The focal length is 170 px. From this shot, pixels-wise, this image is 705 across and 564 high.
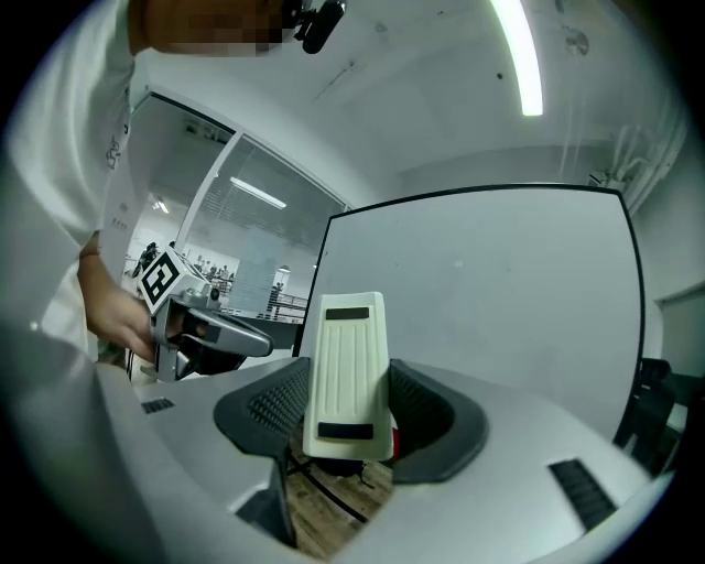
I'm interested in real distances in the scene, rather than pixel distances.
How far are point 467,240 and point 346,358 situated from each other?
499 millimetres

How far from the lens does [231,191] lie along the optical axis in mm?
1017

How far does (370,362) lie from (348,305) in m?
0.040

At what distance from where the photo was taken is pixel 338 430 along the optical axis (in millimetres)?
75

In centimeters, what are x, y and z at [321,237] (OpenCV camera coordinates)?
(-34.2, -46.0, 167.8)

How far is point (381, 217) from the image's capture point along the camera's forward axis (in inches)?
25.72

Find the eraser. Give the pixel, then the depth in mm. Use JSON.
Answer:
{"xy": [346, 375], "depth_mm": 91}

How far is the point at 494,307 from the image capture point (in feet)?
1.133

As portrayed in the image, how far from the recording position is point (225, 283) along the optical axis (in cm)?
105.8

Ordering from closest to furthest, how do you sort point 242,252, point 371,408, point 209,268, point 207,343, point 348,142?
1. point 371,408
2. point 207,343
3. point 209,268
4. point 242,252
5. point 348,142

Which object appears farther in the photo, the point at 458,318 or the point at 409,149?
the point at 409,149

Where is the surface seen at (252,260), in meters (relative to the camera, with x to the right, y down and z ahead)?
(-0.807, -0.169, 1.205)

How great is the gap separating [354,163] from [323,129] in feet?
1.864

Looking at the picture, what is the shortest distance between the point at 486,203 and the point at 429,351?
1.567ft

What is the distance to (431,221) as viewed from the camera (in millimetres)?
512

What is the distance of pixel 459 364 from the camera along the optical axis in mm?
361

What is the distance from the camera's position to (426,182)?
2.415m
